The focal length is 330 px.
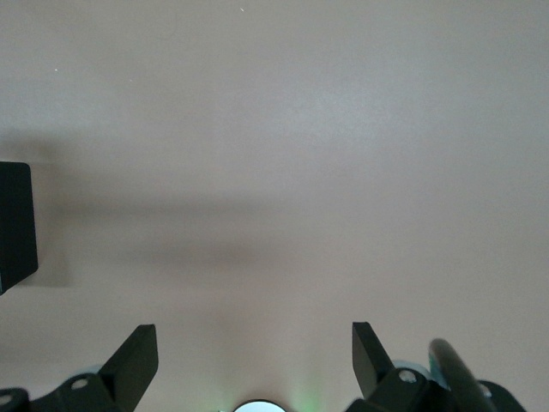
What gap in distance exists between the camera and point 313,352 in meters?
0.700

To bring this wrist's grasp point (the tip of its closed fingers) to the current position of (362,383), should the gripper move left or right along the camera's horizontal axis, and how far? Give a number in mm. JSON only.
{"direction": "right", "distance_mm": 45}

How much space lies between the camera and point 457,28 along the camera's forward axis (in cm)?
58.7

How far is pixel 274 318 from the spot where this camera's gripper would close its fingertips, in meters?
0.551

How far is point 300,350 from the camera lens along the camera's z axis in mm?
700

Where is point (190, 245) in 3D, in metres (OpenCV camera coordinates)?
(-0.174, 0.077, 0.666)

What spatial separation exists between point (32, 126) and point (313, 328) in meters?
0.684

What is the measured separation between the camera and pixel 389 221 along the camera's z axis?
64.8 cm

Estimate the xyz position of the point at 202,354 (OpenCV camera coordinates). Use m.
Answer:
(-0.158, 0.313, 0.706)

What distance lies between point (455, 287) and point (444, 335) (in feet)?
0.351

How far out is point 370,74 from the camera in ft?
1.979

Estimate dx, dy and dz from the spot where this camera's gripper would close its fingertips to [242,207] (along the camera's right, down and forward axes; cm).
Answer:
(-5.6, -6.0, 48.6)

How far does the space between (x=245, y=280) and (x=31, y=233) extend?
433mm

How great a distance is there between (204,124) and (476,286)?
627 millimetres

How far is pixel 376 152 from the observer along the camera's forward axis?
62.7cm

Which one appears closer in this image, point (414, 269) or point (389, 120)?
point (389, 120)

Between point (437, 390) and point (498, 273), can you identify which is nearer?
point (437, 390)

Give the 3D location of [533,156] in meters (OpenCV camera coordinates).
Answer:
(0.486, -0.096, 0.621)

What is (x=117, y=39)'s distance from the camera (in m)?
0.602

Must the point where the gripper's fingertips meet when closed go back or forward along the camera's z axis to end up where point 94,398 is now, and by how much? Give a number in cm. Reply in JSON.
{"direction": "back", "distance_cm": 6.8}

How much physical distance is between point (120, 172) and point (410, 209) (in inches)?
22.39

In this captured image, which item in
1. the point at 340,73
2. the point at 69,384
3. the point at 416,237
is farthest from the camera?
the point at 416,237

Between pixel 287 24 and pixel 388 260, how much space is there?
484 mm

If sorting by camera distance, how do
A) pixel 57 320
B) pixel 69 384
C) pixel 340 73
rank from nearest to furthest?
pixel 69 384 → pixel 340 73 → pixel 57 320

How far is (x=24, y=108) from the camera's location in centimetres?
62.6

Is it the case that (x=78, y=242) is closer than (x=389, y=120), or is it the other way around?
(x=389, y=120)

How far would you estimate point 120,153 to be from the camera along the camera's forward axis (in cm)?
63.7
